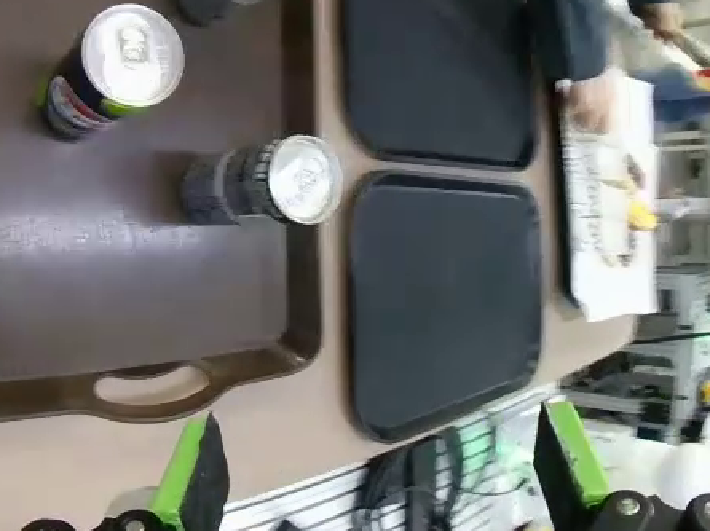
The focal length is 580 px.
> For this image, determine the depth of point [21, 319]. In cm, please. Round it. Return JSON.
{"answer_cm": 33}
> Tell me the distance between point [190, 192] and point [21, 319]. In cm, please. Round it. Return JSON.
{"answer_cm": 14}
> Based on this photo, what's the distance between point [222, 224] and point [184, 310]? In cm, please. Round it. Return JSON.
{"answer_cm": 7}
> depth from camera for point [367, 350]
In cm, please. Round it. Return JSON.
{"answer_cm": 54}
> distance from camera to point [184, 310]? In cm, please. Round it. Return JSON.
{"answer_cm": 41}
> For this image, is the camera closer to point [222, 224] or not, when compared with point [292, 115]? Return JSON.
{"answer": true}
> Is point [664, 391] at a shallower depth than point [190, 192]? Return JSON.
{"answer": false}
